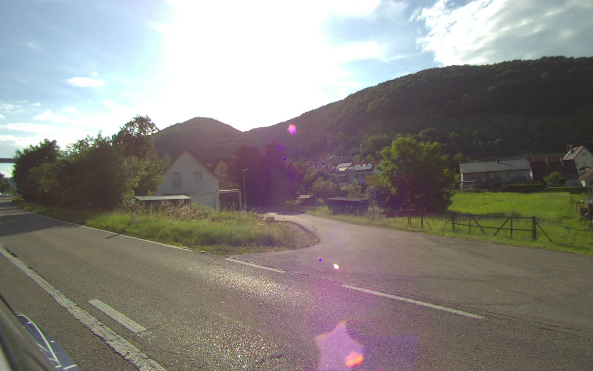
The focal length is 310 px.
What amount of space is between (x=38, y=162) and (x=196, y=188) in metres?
23.8

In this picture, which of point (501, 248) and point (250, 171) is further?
point (250, 171)

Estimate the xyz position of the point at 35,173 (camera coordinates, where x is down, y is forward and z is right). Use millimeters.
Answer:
(-1571, 42976, -36445)

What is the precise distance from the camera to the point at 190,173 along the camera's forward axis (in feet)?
137

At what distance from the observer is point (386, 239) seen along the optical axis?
35.9ft

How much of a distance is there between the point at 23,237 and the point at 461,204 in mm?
48405

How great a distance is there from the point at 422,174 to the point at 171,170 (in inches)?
1218

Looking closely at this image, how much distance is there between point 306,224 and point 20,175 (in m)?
45.4

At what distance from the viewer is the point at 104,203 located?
64.1 feet

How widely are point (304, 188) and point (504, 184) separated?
5819 cm

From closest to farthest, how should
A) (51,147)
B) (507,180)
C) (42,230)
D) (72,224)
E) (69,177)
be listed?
(42,230), (72,224), (69,177), (51,147), (507,180)

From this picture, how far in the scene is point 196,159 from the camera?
42.0m

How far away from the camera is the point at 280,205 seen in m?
45.3

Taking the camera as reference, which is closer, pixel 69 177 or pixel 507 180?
pixel 69 177

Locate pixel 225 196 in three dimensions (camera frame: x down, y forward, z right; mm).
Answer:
(1280, 38059, -8657)

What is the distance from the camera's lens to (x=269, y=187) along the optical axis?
46.9 metres

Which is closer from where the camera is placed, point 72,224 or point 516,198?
point 72,224

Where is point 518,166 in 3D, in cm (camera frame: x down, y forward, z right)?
(-485, 8072, 5695)

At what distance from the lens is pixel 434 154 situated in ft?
117

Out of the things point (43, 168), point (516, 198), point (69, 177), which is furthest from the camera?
point (516, 198)

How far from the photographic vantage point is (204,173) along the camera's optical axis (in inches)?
1684

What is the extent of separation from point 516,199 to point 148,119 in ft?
183

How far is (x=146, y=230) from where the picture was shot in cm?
997
